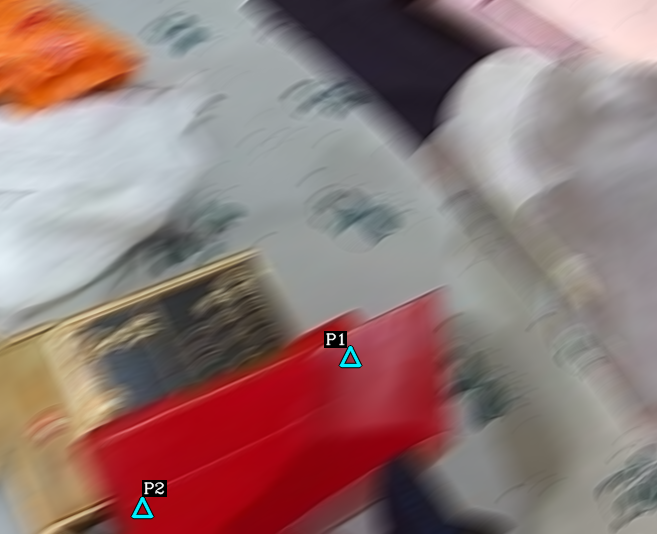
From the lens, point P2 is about 118 millimeters away.
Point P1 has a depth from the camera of 140 millimeters.
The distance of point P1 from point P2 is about 57 millimeters.
